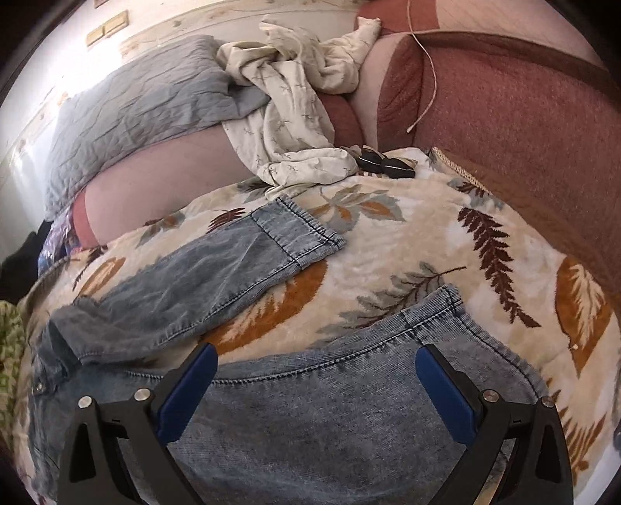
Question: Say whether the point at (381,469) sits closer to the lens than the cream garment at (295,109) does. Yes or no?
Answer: yes

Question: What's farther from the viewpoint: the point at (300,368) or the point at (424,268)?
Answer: It would be the point at (424,268).

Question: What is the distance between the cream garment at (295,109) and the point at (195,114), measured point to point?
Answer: It's about 204 millimeters.

